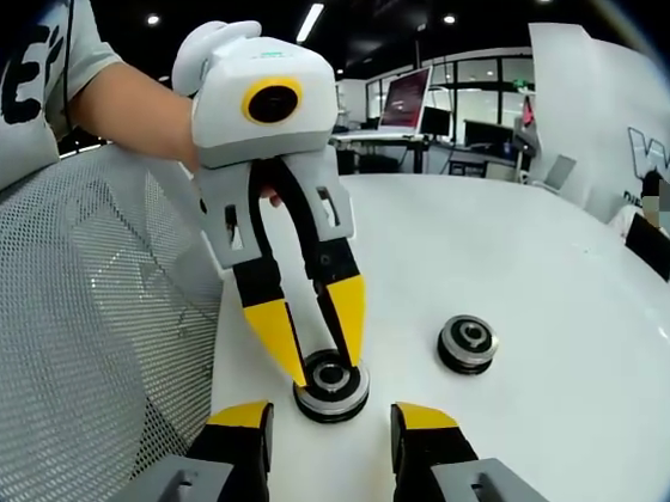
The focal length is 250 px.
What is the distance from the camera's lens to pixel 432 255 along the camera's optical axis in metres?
0.266

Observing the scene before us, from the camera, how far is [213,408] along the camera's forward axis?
120 mm

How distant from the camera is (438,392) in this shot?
0.127 m

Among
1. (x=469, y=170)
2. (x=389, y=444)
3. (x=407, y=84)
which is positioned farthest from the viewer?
(x=469, y=170)

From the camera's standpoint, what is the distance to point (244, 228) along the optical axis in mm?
122

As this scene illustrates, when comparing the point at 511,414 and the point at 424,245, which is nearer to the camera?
the point at 511,414

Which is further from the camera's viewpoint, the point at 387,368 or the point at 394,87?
the point at 394,87

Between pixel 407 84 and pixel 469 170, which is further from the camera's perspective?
pixel 469 170

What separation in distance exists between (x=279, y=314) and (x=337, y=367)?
0.151 ft

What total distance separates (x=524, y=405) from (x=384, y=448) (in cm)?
9.8

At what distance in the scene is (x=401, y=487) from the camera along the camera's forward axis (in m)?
0.055

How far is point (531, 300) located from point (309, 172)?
0.767 feet

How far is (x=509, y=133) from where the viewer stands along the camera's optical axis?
5.666 ft

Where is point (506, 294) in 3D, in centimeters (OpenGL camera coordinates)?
(16.7, -3.8, -20.2)

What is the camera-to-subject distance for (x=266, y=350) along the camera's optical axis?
0.162 meters

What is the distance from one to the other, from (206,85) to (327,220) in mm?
93

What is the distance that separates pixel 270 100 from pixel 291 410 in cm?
15.7

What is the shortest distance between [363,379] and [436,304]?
104 millimetres

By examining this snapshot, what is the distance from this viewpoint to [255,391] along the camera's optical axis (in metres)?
0.132

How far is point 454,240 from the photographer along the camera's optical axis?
0.298m

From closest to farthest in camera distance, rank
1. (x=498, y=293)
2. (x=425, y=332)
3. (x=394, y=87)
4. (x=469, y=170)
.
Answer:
1. (x=425, y=332)
2. (x=498, y=293)
3. (x=394, y=87)
4. (x=469, y=170)

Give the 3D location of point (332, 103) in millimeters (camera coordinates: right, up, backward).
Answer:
(-1, 71, -106)

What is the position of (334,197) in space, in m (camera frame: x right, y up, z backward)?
(0.000, 0.030, -0.142)
